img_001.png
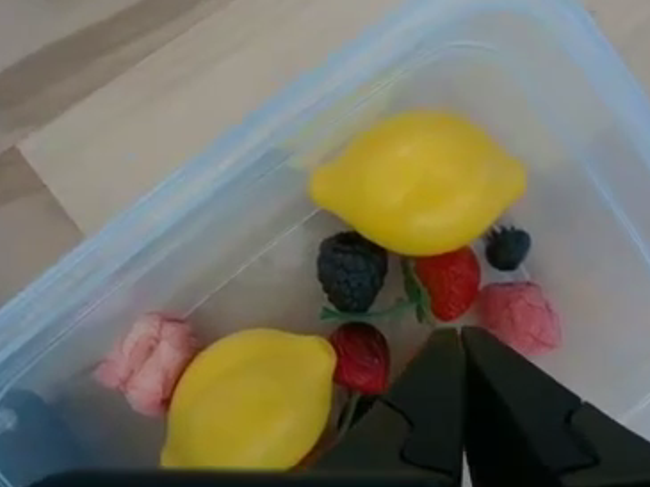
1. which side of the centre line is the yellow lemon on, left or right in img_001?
right
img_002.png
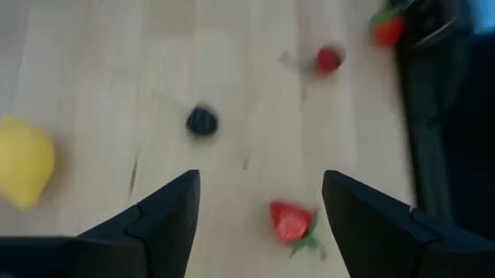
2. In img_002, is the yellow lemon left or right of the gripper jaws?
left
